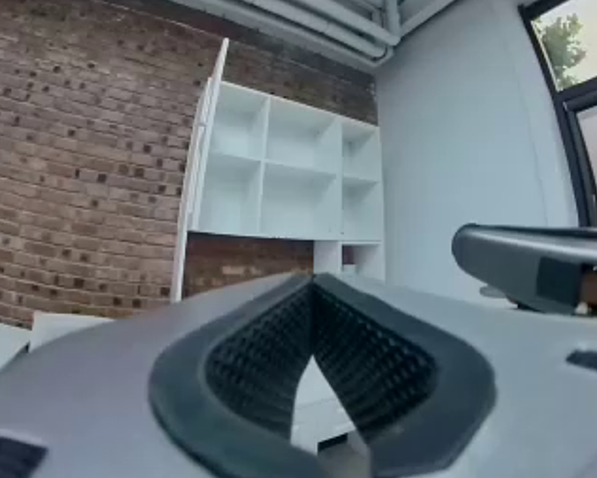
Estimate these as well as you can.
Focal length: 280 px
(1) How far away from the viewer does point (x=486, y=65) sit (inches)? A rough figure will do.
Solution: Somewhere near 48in.
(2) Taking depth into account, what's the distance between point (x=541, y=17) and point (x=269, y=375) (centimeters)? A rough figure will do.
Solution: 230cm
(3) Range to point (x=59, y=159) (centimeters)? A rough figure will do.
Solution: Somewhere near 106cm.
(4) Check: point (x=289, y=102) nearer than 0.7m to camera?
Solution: no
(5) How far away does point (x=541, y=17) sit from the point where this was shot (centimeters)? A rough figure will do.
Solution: Somewhere near 108cm.
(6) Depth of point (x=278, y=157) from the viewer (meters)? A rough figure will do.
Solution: Maybe 1.52m.
